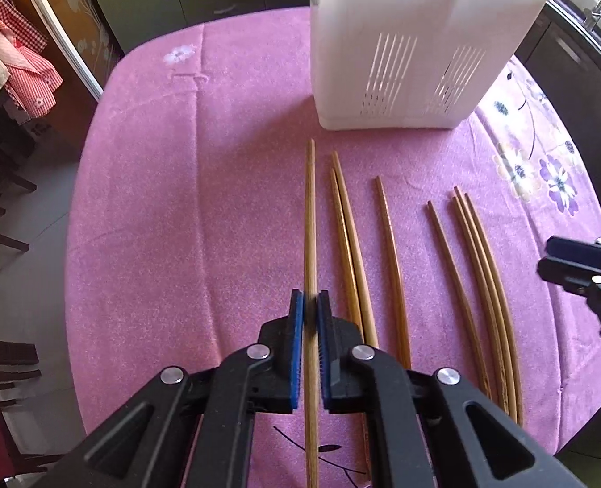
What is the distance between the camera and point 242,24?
0.840 feet

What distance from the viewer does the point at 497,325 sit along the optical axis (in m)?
0.158

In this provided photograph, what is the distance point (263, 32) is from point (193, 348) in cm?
32.7

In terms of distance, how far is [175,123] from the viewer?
21.3cm

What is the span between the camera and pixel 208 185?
0.194 metres

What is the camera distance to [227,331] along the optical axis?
0.166 meters

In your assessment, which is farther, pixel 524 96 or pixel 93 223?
pixel 524 96

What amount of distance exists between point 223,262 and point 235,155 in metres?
0.083

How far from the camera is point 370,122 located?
19.5 centimetres

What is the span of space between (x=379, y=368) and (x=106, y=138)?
299mm

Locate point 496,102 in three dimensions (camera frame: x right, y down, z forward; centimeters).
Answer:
(21.9, -15.5, 21.8)

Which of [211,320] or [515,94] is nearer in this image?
[211,320]

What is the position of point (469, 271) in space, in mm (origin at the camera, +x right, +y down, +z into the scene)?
(122, 21, 173)

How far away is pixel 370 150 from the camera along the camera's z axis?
19.9 centimetres

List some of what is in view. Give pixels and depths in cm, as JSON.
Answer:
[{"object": "purple tablecloth", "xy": [154, 230], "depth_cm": 18.6}, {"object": "white slotted utensil holder", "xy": [408, 43], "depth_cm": 11.5}]

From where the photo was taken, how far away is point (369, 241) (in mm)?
180

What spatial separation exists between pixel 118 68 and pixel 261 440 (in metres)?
0.433

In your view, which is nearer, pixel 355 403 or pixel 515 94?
pixel 355 403
